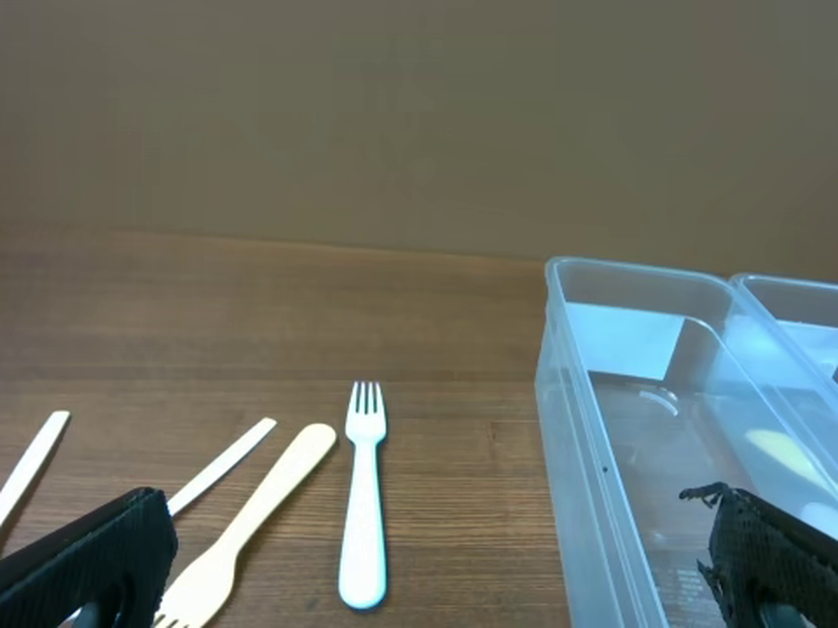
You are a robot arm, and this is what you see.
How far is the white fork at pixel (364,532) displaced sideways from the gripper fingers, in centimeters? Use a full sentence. The TCP must translate sideways to align with the white fork at pixel (364,532), by 4.2 centimeters to the left.
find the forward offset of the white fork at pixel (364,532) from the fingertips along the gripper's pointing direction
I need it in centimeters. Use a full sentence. To be level with the white fork at pixel (364,532), the gripper must still advance 14.2 centimeters.
